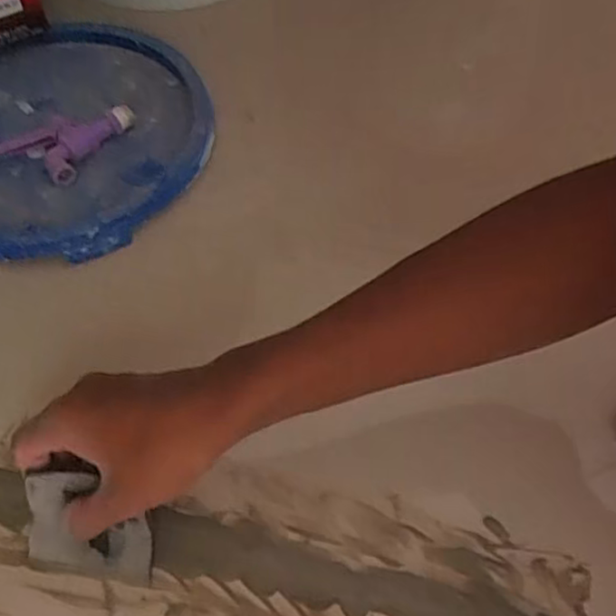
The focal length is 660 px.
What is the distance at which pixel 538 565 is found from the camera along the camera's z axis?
0.411m

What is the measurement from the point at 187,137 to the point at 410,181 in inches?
43.23

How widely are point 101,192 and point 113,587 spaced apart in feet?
1.028

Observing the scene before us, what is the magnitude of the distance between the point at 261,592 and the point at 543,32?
1.102m

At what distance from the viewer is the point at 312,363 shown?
33.5 cm

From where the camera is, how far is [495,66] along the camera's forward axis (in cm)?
124.2

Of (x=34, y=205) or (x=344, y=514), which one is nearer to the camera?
(x=344, y=514)

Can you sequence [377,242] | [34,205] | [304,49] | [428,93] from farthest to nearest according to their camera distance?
[377,242] > [428,93] > [304,49] > [34,205]

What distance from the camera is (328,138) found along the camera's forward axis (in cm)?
146.8

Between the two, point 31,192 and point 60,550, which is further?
point 31,192

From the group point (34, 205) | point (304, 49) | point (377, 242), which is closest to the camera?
point (34, 205)

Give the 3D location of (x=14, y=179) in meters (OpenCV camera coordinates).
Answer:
(-0.252, -0.110, 0.551)

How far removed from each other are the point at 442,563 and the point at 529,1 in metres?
0.954

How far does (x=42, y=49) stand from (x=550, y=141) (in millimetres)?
1224

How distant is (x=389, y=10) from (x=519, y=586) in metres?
0.923

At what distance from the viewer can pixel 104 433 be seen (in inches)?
13.27

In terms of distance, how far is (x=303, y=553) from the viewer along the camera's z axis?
408 mm

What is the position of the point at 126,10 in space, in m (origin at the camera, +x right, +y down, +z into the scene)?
(-0.196, -0.321, 0.692)

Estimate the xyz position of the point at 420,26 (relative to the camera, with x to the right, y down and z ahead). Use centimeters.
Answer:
(19.1, -47.9, 111.7)

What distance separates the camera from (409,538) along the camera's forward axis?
0.416 m

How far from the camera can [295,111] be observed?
1.385 meters

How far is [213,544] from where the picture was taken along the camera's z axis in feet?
1.341
